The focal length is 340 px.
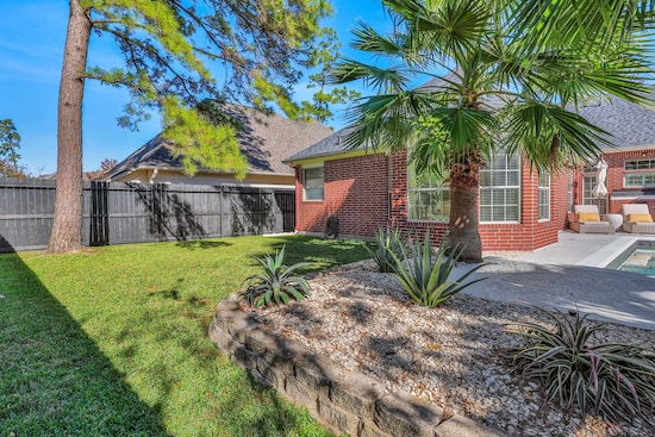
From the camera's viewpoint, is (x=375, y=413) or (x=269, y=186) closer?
(x=375, y=413)

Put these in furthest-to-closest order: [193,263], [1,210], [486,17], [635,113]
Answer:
1. [635,113]
2. [1,210]
3. [193,263]
4. [486,17]

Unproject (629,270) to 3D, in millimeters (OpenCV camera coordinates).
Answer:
(5266, 908, 6073)

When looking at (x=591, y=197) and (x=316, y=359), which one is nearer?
(x=316, y=359)

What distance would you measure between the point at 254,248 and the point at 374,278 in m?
5.28

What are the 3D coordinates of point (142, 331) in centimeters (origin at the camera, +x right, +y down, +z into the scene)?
(-199, 121, 366)

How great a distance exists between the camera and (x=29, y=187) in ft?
29.5

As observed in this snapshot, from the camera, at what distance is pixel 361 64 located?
5136mm

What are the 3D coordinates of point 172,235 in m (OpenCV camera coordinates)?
(-5.36, 0.56, 11.63)

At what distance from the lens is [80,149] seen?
8529 mm

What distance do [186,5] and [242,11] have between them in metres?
1.54

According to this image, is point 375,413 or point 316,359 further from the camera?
point 316,359

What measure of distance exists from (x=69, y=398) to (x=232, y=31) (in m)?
9.17

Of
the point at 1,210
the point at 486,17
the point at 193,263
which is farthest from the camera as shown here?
the point at 1,210

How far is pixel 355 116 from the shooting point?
4.82 metres

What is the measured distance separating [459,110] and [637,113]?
14.9 meters

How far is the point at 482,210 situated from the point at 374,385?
676 centimetres

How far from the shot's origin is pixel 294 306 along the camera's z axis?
3668mm

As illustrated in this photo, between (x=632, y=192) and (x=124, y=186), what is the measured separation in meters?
18.2

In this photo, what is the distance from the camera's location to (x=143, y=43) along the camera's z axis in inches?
341

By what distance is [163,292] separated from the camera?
16.6ft

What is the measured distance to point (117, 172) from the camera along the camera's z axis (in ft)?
47.4

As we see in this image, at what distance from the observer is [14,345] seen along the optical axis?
324 cm
